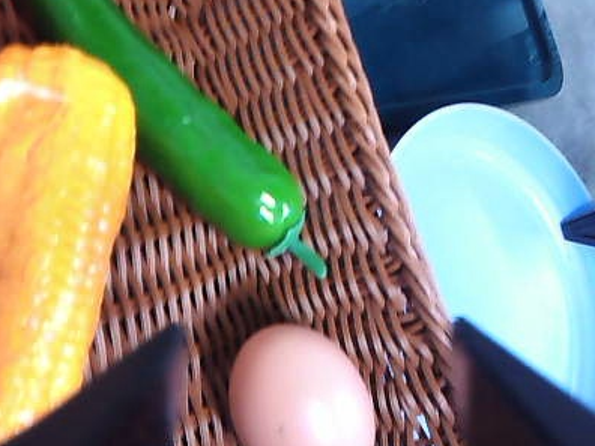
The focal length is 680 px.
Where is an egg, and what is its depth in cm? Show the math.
Pixel: (301, 412)
Endpoints: (239, 440), (364, 382)
Apparent size = √((364 - 239)² + (440 - 382)²) = 138 px
True size ≈ 4.4 cm
Depth = focal length × true size / apparent size = 680 × 4.4 / 138 = 21.7 cm
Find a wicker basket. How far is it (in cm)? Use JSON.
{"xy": [280, 39], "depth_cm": 25.2}
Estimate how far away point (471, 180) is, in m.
0.366
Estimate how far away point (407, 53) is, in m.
0.363
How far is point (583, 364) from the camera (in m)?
0.383
